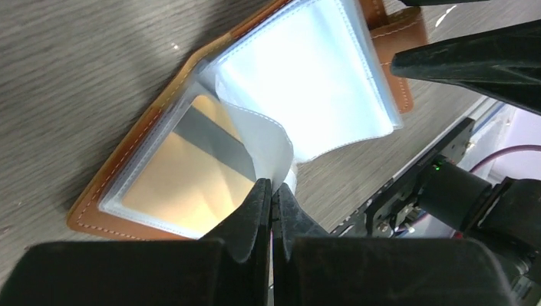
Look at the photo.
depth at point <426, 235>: 452 millimetres.
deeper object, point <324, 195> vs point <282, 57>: Point <324, 195>.
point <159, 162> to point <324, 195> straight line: 158 millimetres.
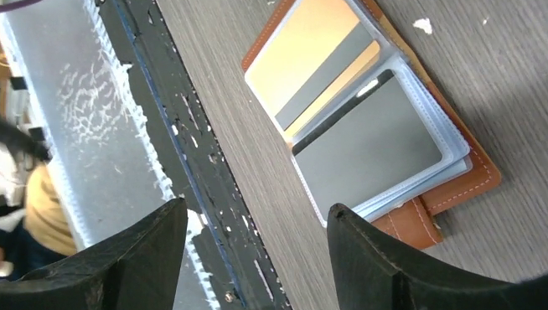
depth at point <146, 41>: 369 millimetres.
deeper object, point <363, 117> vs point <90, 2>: Point <90, 2>.
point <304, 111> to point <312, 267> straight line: 121 millimetres.
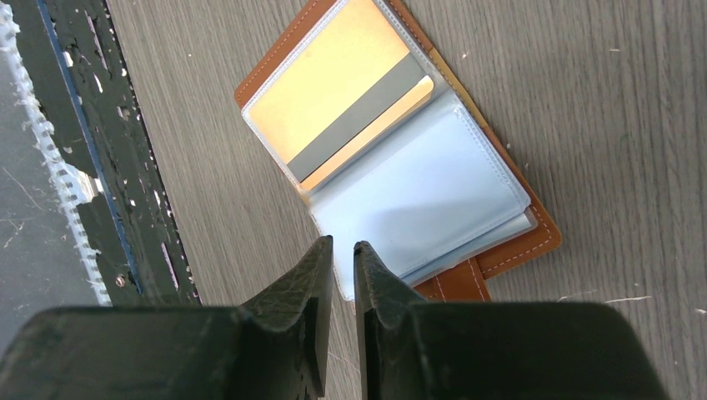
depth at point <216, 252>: 254 millimetres.
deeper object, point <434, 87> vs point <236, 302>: Point <236, 302>.
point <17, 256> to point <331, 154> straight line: 385 millimetres.
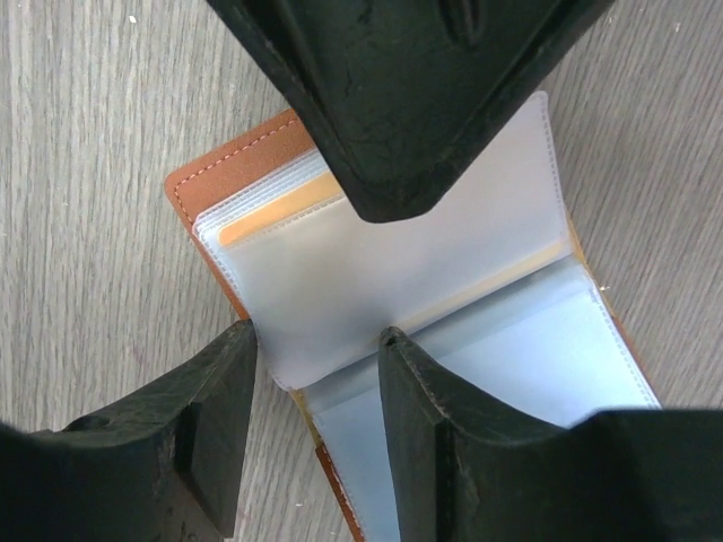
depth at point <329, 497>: 180 millimetres.
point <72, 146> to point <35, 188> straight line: 17 millimetres.
